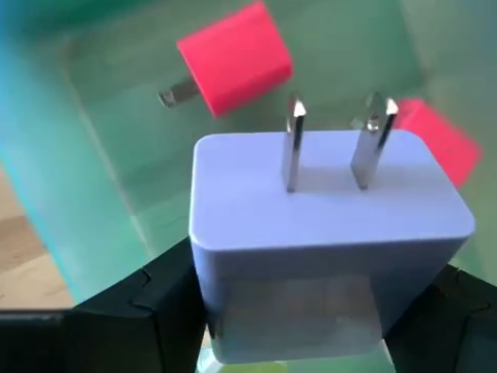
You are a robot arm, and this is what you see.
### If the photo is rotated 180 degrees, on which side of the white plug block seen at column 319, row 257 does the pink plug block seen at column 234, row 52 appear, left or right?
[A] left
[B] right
[B]

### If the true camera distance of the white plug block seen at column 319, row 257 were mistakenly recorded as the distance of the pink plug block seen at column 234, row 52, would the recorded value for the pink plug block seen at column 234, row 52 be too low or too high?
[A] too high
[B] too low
[B]

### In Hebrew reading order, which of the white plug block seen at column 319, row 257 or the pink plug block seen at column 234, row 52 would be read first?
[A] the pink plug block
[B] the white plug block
[B]

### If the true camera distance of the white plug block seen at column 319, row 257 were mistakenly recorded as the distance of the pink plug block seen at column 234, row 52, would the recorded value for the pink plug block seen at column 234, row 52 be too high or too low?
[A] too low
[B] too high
[A]

